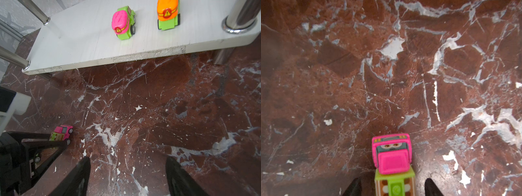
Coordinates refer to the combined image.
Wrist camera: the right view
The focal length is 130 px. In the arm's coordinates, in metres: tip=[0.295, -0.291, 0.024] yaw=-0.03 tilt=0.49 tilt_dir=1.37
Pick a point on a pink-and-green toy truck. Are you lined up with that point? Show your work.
Pink-and-green toy truck: at (392, 156)
Spot straight below the gripper: (393, 187)
Offset right in the image ~ -0.002 m
Offset up in the image ~ 0.025 m
Image right, in the arm's axes = (cos(yaw), sin(yaw)) = (cos(-0.03), sin(-0.03)) = (1.000, -0.030)
Image up, in the arm's axes = (-sin(yaw), cos(yaw)) = (0.030, 1.000)
Move = offset right * image right + offset up * image up = -0.002 * (1.000, -0.030) + 0.025 * (0.030, 1.000) = (-0.001, 0.025) m
New position = tip + move = (0.295, -0.291) + (-0.001, 0.025) = (0.294, -0.266) m
Length of the move = sqrt((-0.001)**2 + 0.025**2) = 0.025 m
Lined up (within 0.02 m)? 0.025 >= 0.02, so no
